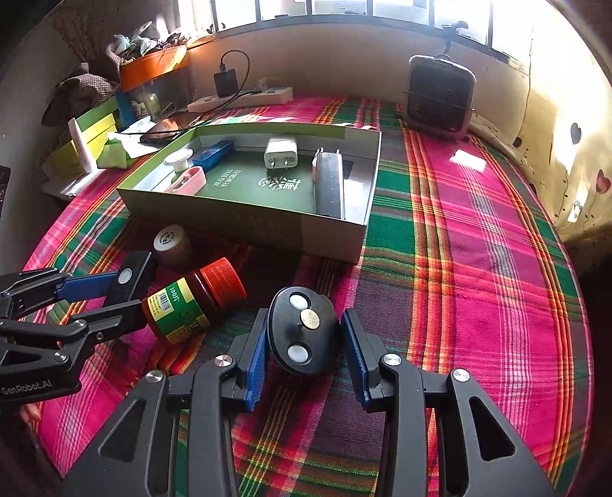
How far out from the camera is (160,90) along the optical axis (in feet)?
1.459

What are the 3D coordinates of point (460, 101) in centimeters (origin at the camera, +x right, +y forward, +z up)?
(23.5, 23.6, 23.3)

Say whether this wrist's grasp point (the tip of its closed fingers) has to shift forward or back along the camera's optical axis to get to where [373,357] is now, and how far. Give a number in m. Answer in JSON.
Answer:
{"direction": "back", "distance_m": 0.050}

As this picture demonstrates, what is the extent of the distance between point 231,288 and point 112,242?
0.174 meters

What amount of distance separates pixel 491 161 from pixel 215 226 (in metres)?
0.397

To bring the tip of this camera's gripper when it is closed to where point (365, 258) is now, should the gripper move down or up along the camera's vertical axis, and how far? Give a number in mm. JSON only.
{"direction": "up", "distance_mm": 35}

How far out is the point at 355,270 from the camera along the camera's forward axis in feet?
0.488

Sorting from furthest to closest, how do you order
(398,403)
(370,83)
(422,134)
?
(370,83) > (422,134) > (398,403)

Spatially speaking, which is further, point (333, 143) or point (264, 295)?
point (333, 143)

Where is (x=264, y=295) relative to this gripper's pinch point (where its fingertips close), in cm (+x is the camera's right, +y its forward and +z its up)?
(-2.5, 1.3, 1.3)

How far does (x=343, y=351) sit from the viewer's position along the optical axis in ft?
0.382

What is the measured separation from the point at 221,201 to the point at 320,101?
1.327ft

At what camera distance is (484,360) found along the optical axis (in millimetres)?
101

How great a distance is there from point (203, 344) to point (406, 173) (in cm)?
23.9

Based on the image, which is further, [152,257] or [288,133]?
[288,133]

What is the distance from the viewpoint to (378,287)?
140mm

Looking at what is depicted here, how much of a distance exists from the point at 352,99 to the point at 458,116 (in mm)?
257

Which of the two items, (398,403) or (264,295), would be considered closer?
(398,403)

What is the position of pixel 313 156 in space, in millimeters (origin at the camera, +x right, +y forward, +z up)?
(10, 242, 110)

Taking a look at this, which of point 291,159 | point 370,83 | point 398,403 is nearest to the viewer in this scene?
point 398,403

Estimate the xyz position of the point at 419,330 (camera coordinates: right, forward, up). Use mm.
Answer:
(67, 120, -43)

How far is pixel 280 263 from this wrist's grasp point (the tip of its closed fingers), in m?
0.045

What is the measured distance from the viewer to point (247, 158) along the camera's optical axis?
250 millimetres

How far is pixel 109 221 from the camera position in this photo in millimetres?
207

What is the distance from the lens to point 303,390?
0.345 feet

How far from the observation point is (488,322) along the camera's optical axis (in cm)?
11.6

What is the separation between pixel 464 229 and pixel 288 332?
0.170 metres
